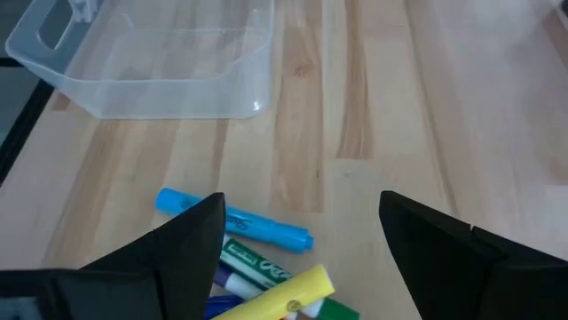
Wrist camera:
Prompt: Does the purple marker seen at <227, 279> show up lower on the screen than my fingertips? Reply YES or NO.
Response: YES

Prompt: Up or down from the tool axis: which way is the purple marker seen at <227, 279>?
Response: down

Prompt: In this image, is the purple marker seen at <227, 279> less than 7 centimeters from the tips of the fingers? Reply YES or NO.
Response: NO

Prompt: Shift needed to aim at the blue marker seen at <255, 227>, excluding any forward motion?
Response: 3.0 centimeters to the left, 6.2 centimeters down

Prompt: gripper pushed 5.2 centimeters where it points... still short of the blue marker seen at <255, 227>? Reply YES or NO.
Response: YES

